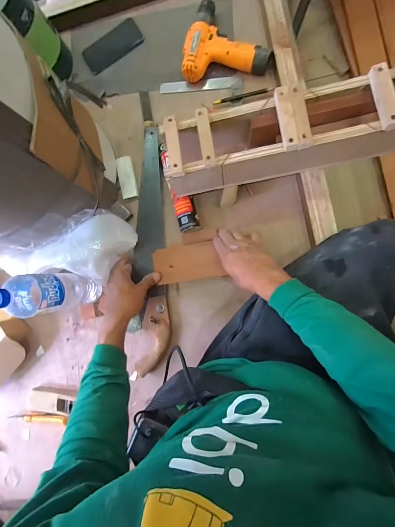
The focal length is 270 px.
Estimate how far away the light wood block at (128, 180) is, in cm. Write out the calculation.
Edges: (122, 156), (131, 198)
Physical size ≈ 10.6 cm
Size in the image = √((131 - 122)² + (198 - 156)²) = 43 px
Depth = focal length × physical size / size in the image = 270 × 10.6 / 43 = 66.6 cm
